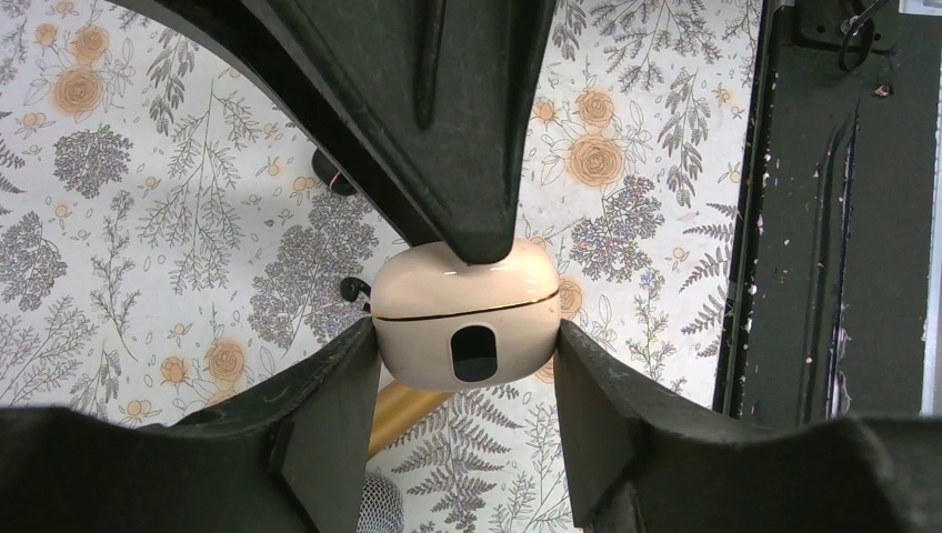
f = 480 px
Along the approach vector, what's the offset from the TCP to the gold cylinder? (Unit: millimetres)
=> approximately 52 mm
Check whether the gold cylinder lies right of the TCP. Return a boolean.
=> false
